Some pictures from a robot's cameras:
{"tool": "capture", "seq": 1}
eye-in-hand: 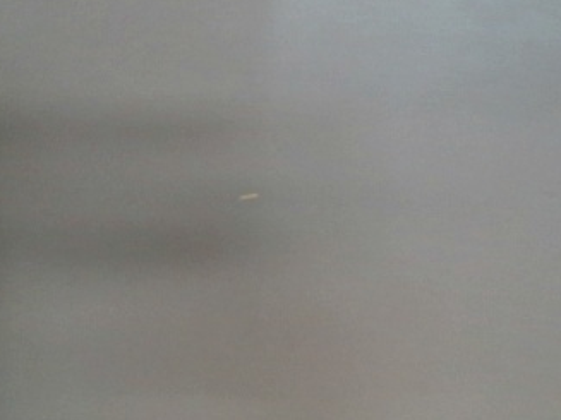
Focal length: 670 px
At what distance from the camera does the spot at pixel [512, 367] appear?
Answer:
Depth: 60.4 cm.
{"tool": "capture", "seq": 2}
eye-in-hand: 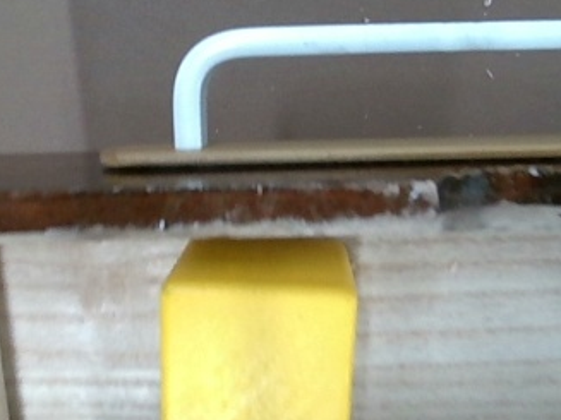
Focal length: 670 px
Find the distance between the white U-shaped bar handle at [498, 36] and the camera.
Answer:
Around 16.1 cm.
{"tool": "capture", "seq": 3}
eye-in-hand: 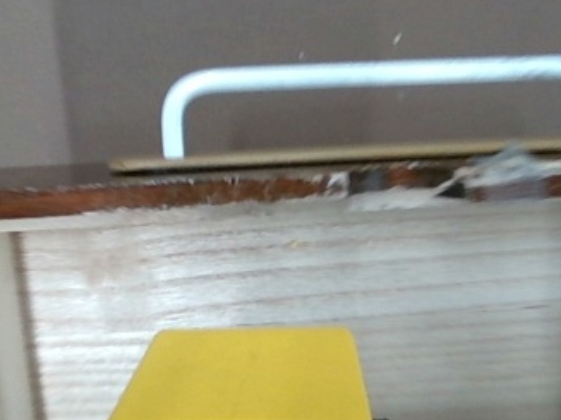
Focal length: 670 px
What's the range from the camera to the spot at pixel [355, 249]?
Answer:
That's 27.6 cm.
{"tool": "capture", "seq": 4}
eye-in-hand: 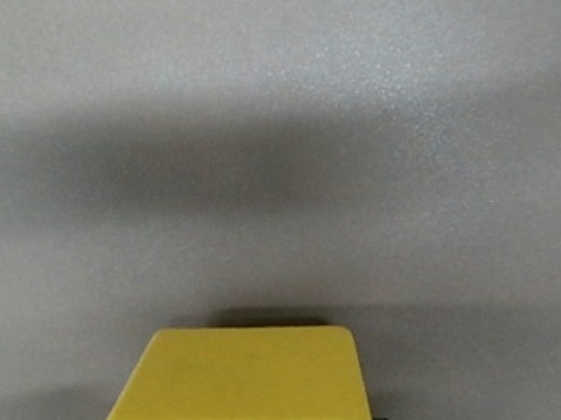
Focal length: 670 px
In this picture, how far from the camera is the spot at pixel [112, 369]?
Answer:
Around 17.6 cm.
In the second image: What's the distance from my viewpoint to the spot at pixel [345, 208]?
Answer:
Approximately 13.6 cm.
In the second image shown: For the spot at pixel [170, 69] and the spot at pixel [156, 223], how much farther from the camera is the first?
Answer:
Roughly 16.6 cm farther from the camera.
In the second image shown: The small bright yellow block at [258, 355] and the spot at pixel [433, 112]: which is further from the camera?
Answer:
Probably the spot at pixel [433, 112].
